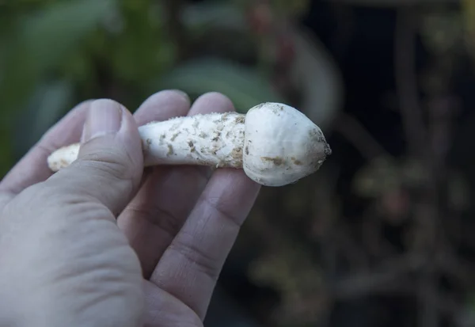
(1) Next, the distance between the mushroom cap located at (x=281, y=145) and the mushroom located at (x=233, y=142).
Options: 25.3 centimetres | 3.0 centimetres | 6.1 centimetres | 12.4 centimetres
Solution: 3.0 centimetres
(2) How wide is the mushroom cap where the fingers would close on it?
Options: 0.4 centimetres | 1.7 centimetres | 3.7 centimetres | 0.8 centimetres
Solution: 3.7 centimetres
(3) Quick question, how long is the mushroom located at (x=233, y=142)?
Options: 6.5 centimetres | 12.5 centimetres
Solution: 12.5 centimetres
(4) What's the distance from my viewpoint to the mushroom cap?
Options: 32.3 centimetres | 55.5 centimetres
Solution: 32.3 centimetres
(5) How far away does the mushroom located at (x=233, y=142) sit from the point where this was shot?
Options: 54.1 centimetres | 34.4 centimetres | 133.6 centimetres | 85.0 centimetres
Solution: 34.4 centimetres
